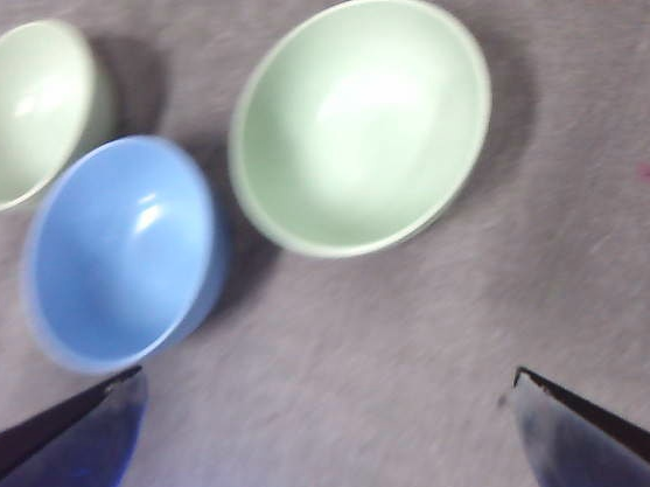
Seen from the wrist camera, the blue bowl at (123, 248) is offset from the fingertips by 15 centimetres left.
Depth-wise, along the approach, the blue bowl at (123, 248) lies in front of the fingers by 24 centimetres.
